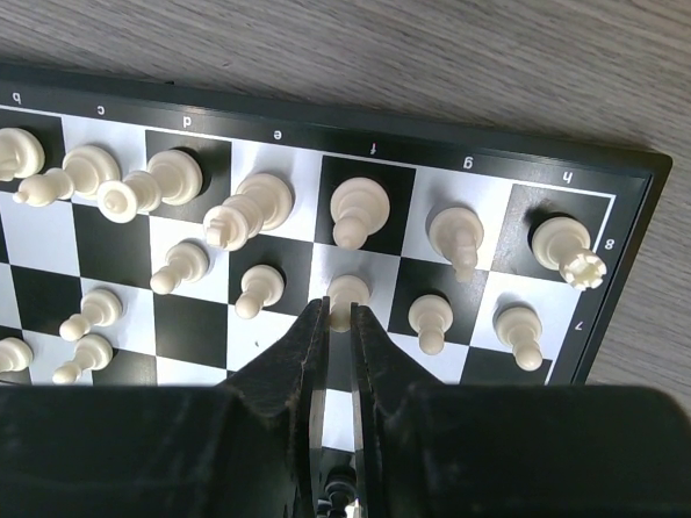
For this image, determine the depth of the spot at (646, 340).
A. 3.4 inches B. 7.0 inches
B.
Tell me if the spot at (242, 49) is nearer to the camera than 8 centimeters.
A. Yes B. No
B.
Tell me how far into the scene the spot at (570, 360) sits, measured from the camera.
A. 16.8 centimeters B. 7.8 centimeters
A.
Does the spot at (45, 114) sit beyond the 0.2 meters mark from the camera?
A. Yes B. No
B.
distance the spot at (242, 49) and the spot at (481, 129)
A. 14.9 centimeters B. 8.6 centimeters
B.
